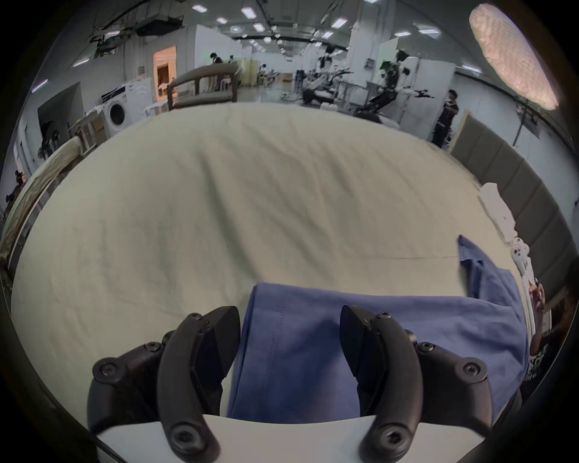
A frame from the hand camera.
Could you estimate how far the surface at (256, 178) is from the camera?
Approximately 21.7 centimetres
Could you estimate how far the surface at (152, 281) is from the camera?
Approximately 11.3 centimetres
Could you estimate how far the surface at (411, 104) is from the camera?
Approximately 199.0 centimetres
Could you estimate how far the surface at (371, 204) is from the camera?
Approximately 21.4 centimetres
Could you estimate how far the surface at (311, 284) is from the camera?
Approximately 13.3 centimetres
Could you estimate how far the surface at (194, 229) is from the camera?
Approximately 15.4 centimetres
